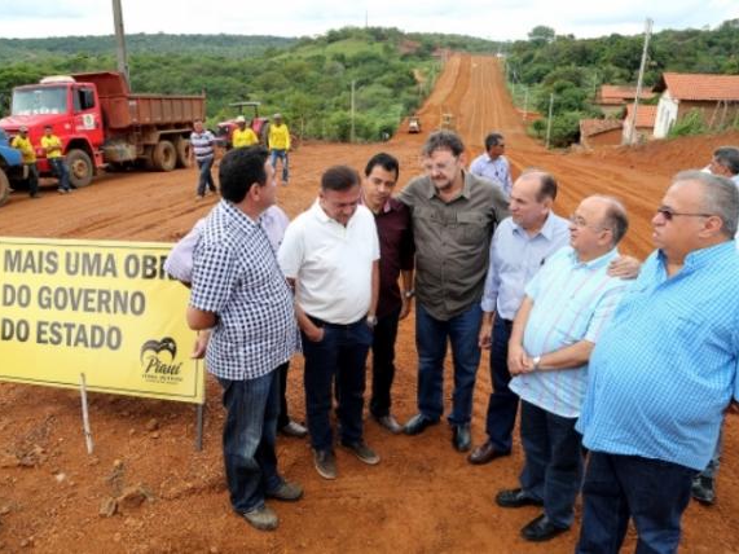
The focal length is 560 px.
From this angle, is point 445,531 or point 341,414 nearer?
point 445,531

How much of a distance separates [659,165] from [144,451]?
20696 millimetres

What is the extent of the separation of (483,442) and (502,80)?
2574 inches

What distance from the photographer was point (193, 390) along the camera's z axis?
346 cm

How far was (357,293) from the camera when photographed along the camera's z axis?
10.1ft

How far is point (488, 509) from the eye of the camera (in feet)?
10.4

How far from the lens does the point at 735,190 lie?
190 cm

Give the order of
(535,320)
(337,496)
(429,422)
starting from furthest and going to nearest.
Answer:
(429,422) → (337,496) → (535,320)

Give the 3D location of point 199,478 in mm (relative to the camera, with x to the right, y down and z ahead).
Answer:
(-992, 1178, 3283)

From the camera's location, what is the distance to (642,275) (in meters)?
2.18

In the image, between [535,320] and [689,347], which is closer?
[689,347]

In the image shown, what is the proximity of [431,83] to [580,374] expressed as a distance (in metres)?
59.6

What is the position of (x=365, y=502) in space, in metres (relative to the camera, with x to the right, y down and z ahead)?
(-0.02, 1.28, 3.20)

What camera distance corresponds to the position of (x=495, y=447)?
11.7 feet

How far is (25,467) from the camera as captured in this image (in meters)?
3.37

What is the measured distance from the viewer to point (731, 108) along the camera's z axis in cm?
2647

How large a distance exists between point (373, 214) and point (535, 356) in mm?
1328

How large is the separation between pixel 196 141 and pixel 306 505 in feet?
33.8

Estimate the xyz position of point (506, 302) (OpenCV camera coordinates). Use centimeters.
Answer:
(77, 14, 317)

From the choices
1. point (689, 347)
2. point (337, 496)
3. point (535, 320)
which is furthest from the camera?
point (337, 496)

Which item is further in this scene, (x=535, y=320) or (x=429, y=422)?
(x=429, y=422)

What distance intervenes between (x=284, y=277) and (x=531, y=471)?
1701mm

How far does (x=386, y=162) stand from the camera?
3.22m
